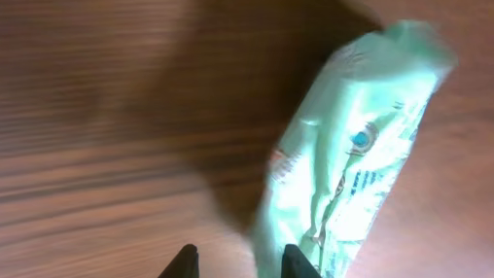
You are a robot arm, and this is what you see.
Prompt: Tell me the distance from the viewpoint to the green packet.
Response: I'd say 0.117 m.

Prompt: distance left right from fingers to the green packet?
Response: Should be 0.039 m to the right.

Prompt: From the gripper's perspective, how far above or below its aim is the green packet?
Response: 0.021 m up relative to the gripper axis.

